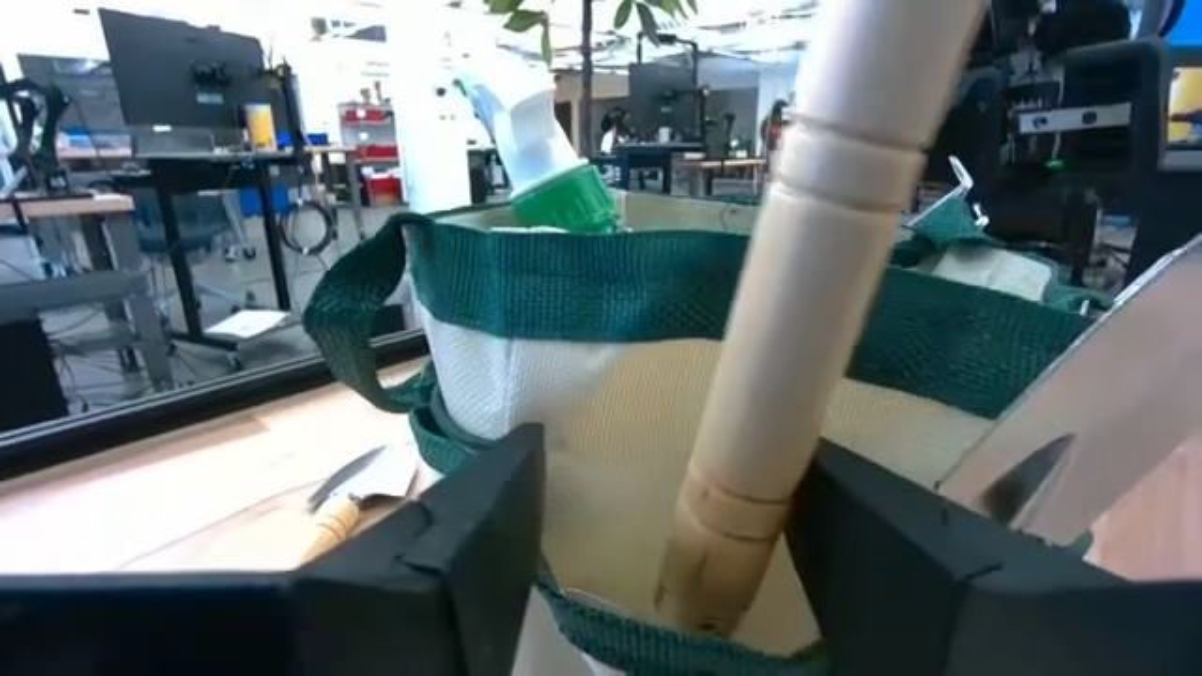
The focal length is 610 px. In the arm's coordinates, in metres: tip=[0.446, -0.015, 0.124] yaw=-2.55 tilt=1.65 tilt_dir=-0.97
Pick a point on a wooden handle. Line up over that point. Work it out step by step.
Wooden handle: pixel (335, 517)
Going straight down, the gripper lands at: (662, 449)
Offset right in the picture ≈ -0.137 m
Offset up in the picture ≈ 0.168 m, ignoring height (the point only appears below the landing spot because of the viewpoint)
Picture right, in the arm's axes = (cos(yaw), sin(yaw)) = (cos(-2.55), sin(-2.55)) = (-0.830, -0.558)
Picture up, in the arm's axes = (-sin(yaw), cos(yaw)) = (0.558, -0.830)
Move = offset right * picture right + offset up * picture up = -0.137 * (-0.830, -0.558) + 0.168 * (0.558, -0.830) = (0.207, -0.063) m
Goal = tip + move = (0.446, -0.015) + (0.207, -0.063) = (0.653, -0.078) m
Length of the move = sqrt(0.207^2 + (-0.063)^2) = 0.216 m
Lined up already (within 0.02 m)? 0.216 >= 0.02, so no
